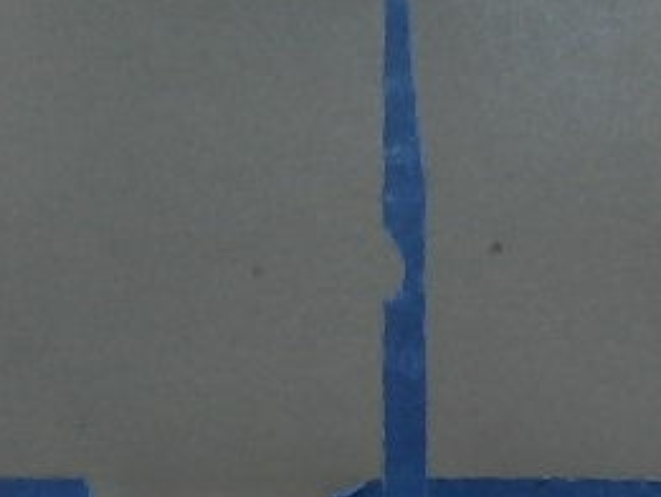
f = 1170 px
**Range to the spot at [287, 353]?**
26.9 cm

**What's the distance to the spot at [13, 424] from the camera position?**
27.5 cm

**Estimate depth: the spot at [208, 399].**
27.0 cm

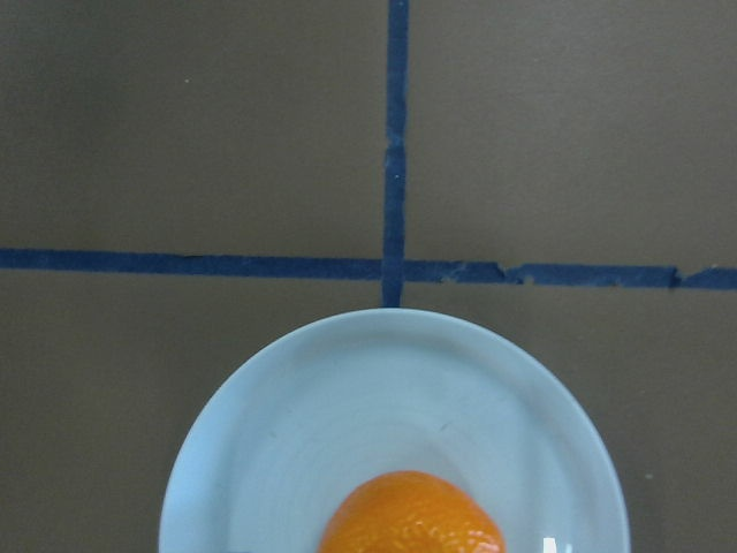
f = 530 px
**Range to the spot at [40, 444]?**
24.1 cm

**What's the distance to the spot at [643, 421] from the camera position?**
23.1 cm

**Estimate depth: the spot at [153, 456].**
23.9 cm

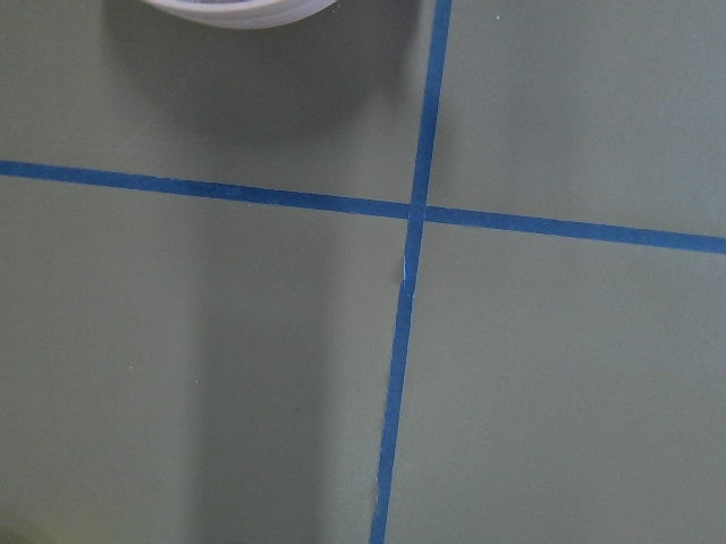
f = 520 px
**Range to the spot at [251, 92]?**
33.6 cm

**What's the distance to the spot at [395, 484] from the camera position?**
34.8 cm

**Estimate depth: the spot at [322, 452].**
34.9 cm

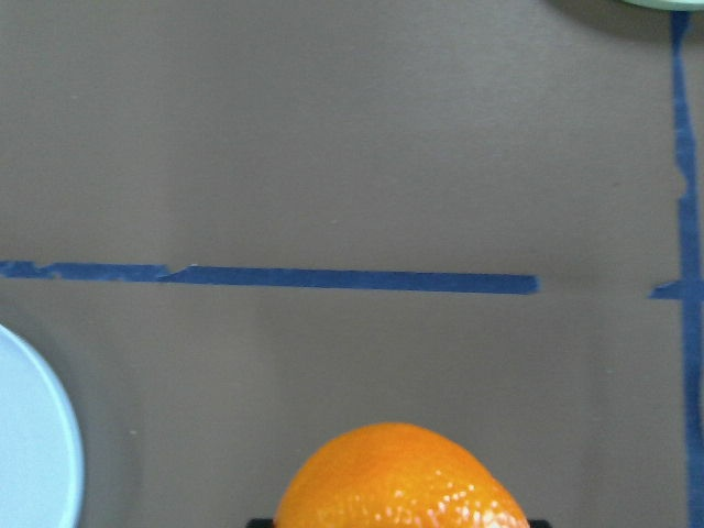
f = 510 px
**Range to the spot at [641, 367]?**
24.9 cm

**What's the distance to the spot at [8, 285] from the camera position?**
29.0 cm

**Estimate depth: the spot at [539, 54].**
26.8 cm

